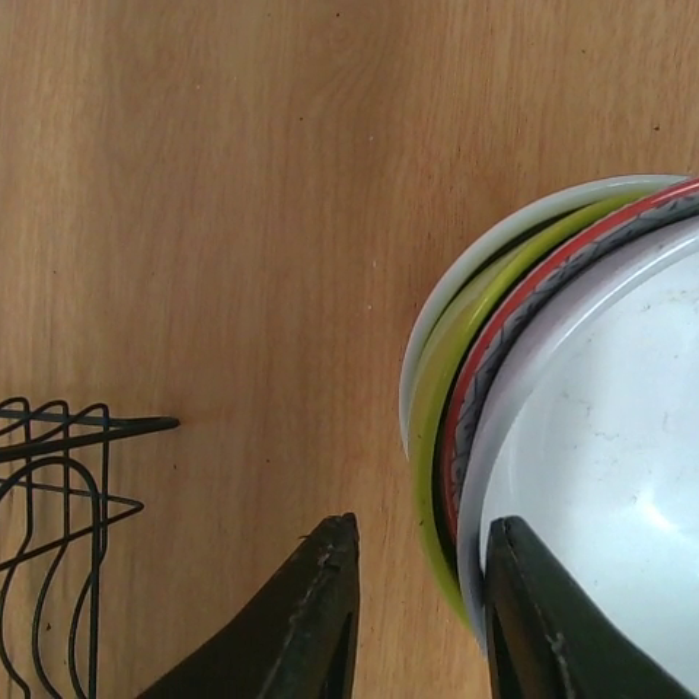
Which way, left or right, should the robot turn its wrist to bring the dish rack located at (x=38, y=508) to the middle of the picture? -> left
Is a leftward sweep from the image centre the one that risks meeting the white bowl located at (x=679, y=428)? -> no
